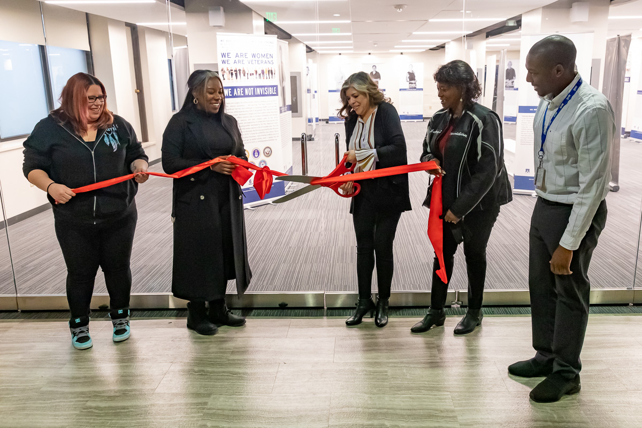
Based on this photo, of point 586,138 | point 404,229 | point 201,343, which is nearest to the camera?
point 586,138

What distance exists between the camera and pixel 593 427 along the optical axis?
7.07ft

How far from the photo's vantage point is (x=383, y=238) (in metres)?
2.99

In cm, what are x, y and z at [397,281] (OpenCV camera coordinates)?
(62, 55, 383)

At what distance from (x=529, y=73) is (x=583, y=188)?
0.59 m

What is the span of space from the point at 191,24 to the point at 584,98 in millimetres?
3561

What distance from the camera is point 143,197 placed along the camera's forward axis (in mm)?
4605

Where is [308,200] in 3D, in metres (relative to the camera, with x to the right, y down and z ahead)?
(-0.18, -0.18, 6.61)

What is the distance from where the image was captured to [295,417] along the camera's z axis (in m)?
2.29

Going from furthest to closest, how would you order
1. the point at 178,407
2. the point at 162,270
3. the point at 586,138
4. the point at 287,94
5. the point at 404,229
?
1. the point at 287,94
2. the point at 404,229
3. the point at 162,270
4. the point at 178,407
5. the point at 586,138

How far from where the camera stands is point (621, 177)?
375 centimetres

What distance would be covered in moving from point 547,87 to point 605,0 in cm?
187

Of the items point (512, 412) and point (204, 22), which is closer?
point (512, 412)

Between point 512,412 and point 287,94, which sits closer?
point 512,412

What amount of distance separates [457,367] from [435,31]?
89.0 inches

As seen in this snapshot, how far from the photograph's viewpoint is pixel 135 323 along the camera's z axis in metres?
3.36

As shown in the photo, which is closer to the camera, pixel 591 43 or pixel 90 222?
pixel 90 222

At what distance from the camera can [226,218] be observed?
10.0 feet

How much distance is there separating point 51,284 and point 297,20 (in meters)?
3.35

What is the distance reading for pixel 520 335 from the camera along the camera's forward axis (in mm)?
3051

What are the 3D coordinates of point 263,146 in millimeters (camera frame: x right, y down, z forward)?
(-737, -868, 6008)

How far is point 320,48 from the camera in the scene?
3986 millimetres

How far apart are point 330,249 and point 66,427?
2.79m
